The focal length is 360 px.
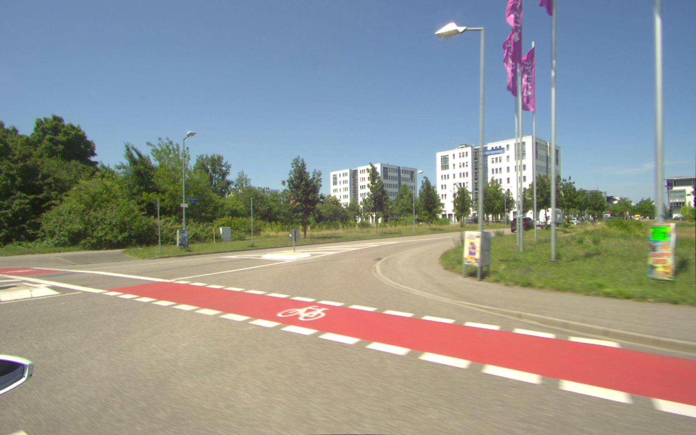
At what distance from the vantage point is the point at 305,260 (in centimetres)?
1502

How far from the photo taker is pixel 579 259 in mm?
13702

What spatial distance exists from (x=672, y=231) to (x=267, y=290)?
9072 mm

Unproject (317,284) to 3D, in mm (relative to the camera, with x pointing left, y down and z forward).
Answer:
(790, 1477, 9011)

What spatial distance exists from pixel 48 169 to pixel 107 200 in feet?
16.5

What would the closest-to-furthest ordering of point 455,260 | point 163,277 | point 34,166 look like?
point 163,277 < point 455,260 < point 34,166

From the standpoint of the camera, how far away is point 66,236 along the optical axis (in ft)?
75.6

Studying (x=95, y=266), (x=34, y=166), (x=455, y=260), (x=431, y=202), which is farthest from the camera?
(x=431, y=202)

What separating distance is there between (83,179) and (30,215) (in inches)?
163

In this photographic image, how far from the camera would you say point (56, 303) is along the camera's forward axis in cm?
698

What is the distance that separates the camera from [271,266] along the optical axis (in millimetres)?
12900

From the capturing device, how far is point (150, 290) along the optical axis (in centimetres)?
844

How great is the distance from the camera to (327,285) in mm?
8939

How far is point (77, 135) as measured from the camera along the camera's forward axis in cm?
3518

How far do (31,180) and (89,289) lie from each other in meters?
24.7

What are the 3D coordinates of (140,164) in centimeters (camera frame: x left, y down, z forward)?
(1800, -500, 3086)

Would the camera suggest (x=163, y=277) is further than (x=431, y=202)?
No

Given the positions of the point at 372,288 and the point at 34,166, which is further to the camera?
the point at 34,166

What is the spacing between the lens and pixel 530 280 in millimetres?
8233

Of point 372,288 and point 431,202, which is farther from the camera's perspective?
point 431,202

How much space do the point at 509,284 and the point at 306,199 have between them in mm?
21809

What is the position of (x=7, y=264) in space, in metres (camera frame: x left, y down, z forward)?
(15.37, 1.76, 16.04)

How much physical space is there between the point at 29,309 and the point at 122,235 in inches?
782
